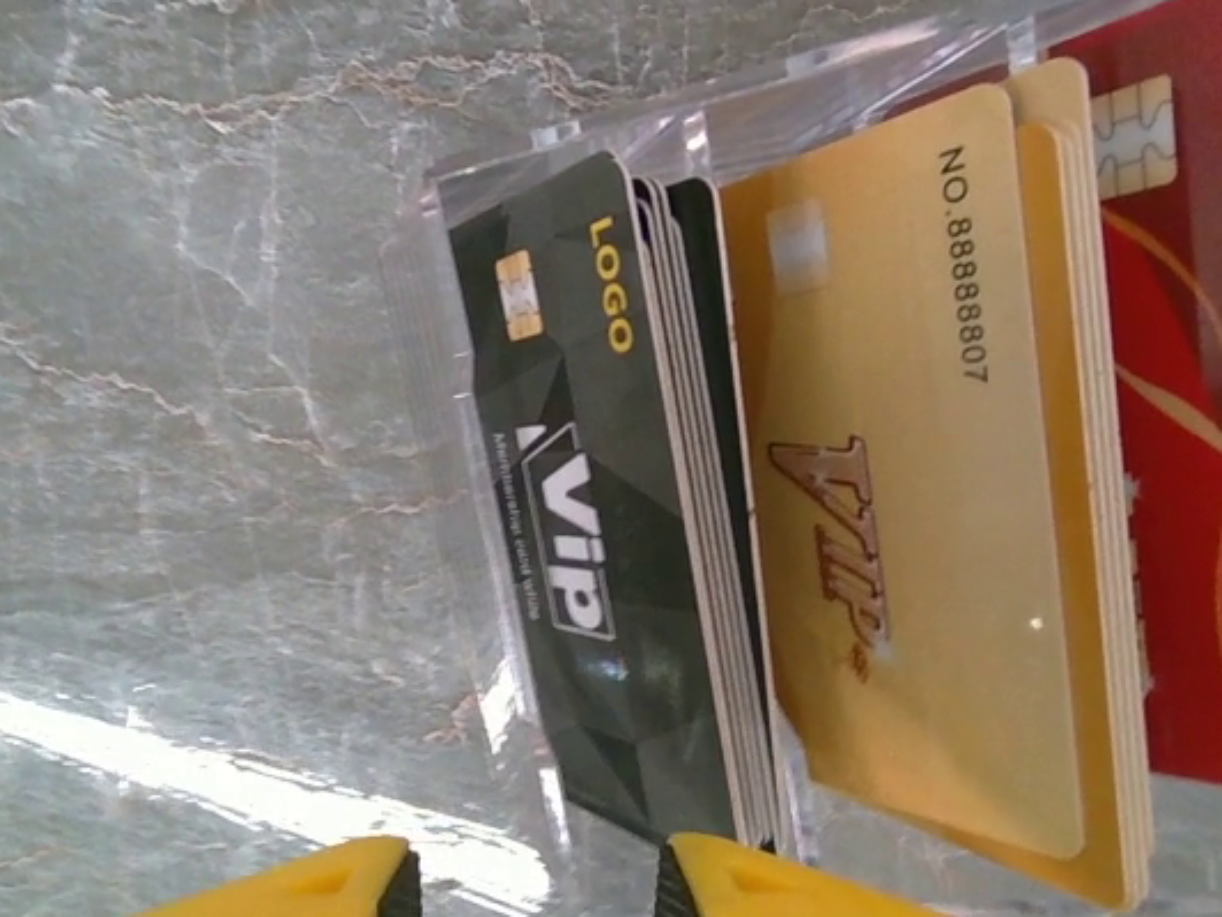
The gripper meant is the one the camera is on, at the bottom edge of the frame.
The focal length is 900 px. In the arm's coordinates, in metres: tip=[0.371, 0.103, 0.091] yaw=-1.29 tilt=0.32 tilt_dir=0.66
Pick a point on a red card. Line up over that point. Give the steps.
Red card: at (1184, 453)
Where the gripper would land: (573, 737)
Offset right in the image ≈ 0.069 m
Offset up in the image ≈ 0.042 m
Image right, in the arm's axes = (cos(yaw), sin(yaw)) = (cos(-1.29), sin(-1.29)) = (0.277, -0.961)
Image up, in the arm's axes = (-sin(yaw), cos(yaw)) = (0.961, 0.277)
Move = offset right × image right + offset up × image up = 0.069 × (0.277, -0.961) + 0.042 × (0.961, 0.277) = (0.059, -0.055) m
New position = tip + move = (0.371, 0.103) + (0.059, -0.055) = (0.430, 0.048) m
Distance to move = √(0.059² + (-0.055)²) = 0.081 m
Already lined up (within 0.02 m)? 0.081 ≥ 0.02, so no
